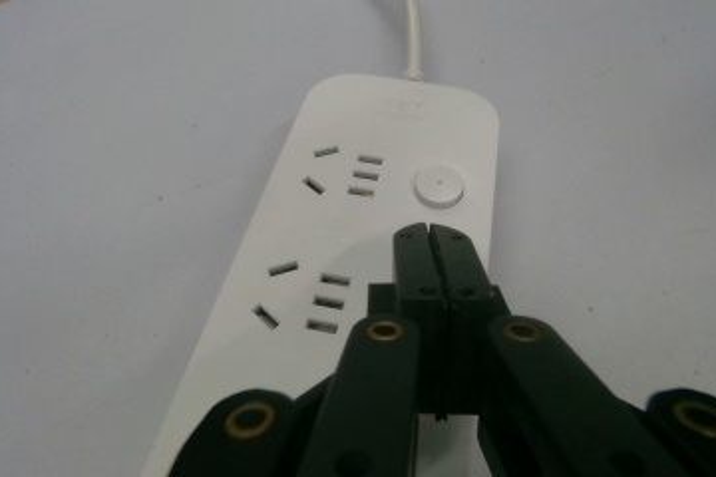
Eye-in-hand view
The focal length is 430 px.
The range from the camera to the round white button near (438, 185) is 12 centimetres.
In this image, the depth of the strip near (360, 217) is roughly 12 centimetres.
